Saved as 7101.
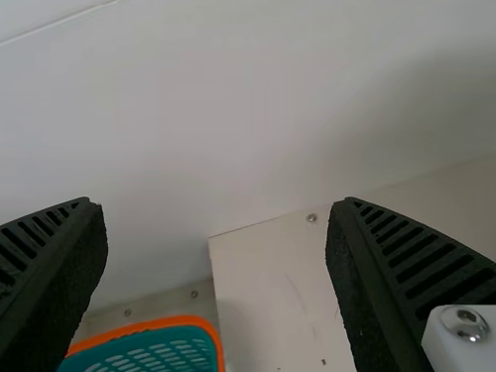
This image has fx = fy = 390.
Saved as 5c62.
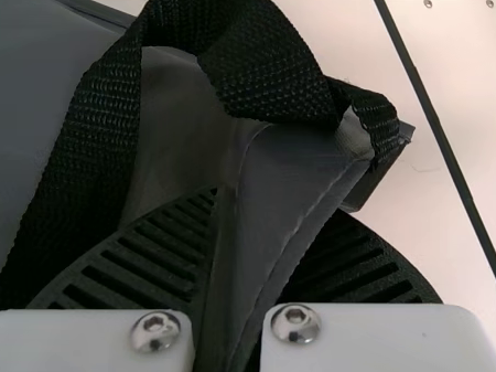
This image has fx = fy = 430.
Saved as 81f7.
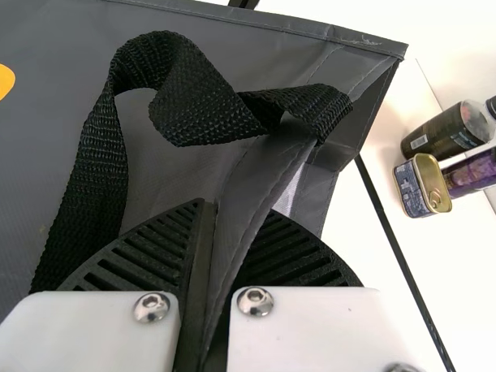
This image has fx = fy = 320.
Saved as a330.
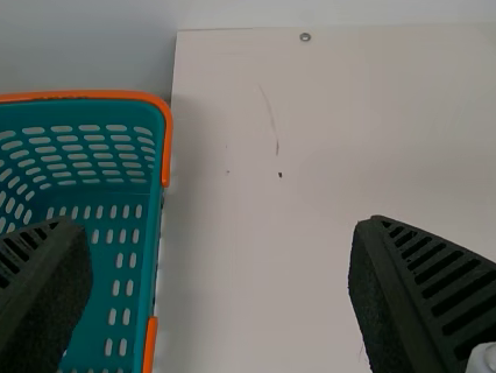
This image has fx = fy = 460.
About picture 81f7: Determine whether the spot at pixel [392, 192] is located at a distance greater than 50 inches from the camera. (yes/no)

no

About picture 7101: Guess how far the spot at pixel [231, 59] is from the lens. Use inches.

15.5 inches

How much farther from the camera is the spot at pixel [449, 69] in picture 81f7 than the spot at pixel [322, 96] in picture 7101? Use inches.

7.6 inches

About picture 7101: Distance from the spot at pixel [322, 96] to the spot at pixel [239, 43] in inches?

4.9 inches

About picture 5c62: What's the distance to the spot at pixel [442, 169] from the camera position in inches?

19.0 inches

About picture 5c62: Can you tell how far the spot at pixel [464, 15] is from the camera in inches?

22.9 inches

